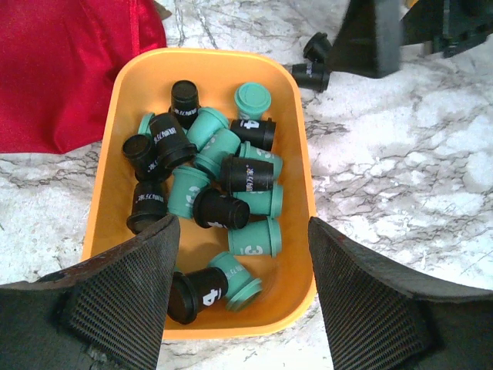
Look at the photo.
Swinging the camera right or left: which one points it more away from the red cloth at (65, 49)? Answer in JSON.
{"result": "right"}
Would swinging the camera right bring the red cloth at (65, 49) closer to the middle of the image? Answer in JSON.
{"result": "no"}
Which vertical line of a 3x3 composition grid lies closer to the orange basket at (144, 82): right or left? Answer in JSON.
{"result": "left"}
